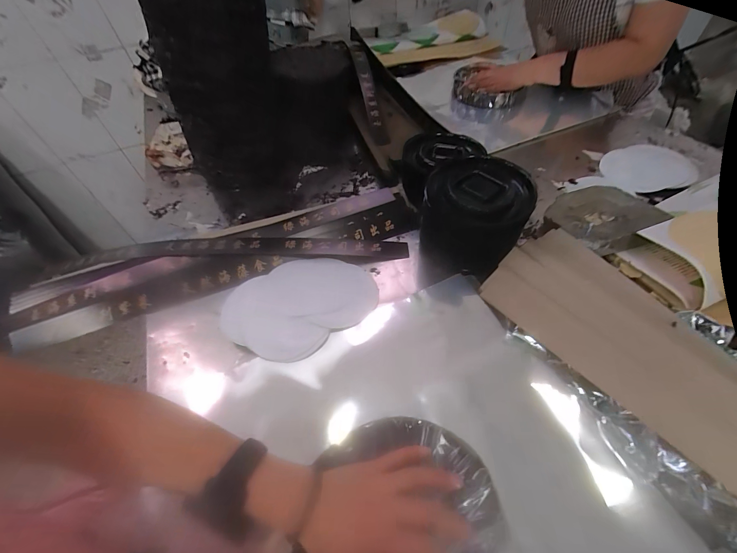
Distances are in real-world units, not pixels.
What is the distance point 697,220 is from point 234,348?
0.707 meters

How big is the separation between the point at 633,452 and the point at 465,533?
0.684 feet

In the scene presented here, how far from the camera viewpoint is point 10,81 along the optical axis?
0.910 metres

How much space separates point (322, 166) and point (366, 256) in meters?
0.304

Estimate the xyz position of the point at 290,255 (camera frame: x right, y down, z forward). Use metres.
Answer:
(-0.135, -0.036, 0.540)

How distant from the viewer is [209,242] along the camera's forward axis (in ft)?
1.775

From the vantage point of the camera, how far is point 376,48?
3.500 feet

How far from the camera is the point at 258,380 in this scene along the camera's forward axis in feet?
1.422

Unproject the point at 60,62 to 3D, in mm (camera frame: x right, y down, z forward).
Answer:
(-909, -632, 919)

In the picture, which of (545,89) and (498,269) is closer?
(498,269)

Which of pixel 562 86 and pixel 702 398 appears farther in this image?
pixel 562 86

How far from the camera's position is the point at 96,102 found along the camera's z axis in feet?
3.346

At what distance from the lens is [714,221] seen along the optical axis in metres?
0.459

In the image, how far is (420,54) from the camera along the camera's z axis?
1.082 meters

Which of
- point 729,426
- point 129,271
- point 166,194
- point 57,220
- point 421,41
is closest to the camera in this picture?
point 729,426

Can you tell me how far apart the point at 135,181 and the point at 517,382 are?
1.485m

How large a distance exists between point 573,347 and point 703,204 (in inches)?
13.85

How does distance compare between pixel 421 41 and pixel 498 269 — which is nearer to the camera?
pixel 498 269

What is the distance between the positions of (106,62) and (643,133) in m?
1.490

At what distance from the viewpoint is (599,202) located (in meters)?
0.530

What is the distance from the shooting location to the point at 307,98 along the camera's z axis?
0.677m

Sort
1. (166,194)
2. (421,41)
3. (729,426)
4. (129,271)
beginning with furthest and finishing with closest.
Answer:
1. (421,41)
2. (166,194)
3. (129,271)
4. (729,426)

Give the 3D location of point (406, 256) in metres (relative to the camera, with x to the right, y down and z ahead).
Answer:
(0.067, -0.035, 0.550)
